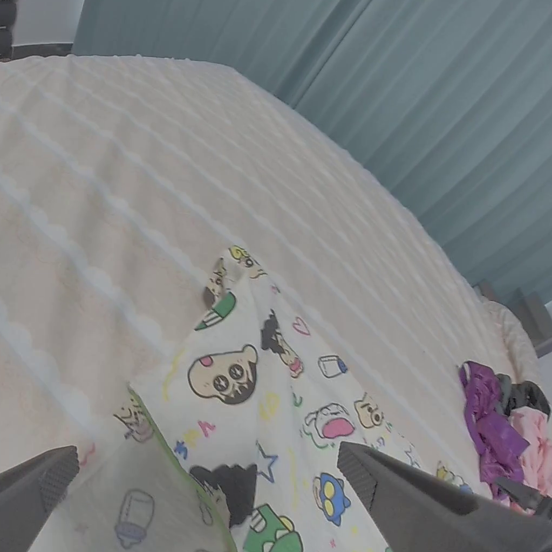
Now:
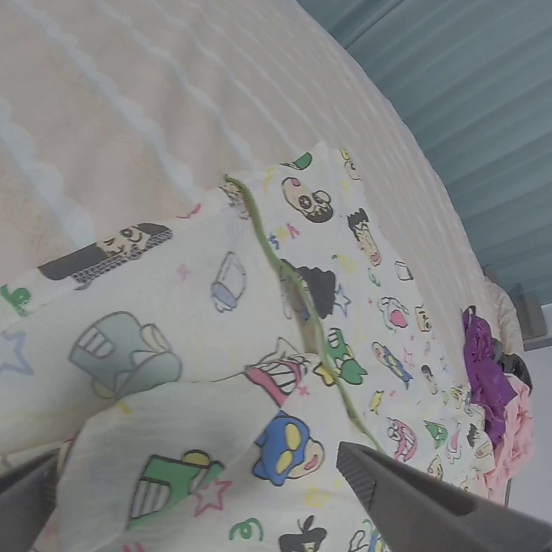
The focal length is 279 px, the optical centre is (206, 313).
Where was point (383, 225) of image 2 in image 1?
[342, 331]
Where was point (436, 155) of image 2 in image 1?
[406, 188]
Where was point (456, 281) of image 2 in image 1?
[445, 333]
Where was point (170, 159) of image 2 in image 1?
[60, 390]
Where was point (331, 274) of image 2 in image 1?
[255, 465]
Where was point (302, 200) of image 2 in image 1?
[217, 382]
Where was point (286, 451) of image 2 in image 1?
out of view
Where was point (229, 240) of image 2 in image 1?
[129, 475]
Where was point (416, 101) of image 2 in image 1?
[374, 140]
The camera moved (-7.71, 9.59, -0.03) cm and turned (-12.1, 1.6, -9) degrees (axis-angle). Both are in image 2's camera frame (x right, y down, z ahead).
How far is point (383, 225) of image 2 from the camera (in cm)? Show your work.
Match in image 1: (342, 331)
Lens distortion: too large to triangulate
Depth: about 31.5 cm
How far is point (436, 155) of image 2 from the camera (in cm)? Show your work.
Match in image 1: (406, 188)
Lens distortion: too large to triangulate
Depth: about 97.0 cm
